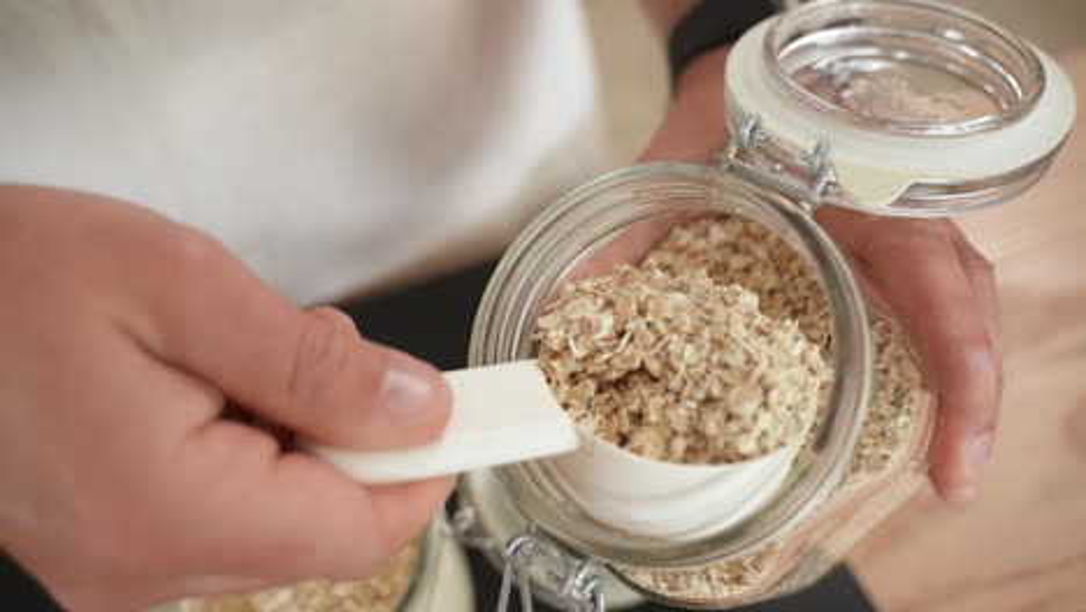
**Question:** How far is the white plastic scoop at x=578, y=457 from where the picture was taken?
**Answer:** 36.6 cm.

